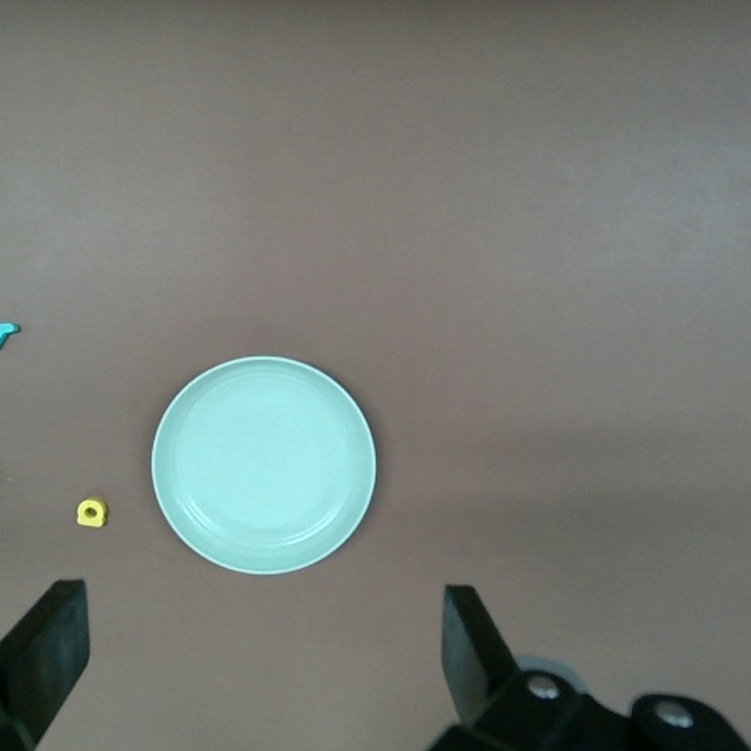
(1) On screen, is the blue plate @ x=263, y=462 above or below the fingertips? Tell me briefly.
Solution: In the frame, the blue plate @ x=263, y=462 is above the fingertips.
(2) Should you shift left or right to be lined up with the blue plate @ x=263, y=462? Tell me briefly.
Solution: I'd say left.
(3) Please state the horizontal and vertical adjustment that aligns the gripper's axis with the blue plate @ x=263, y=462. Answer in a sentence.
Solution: The gripper should go 0.029 m to the left and 0.063 m down.
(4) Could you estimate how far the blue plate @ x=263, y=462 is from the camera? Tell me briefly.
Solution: About 0.557 m.
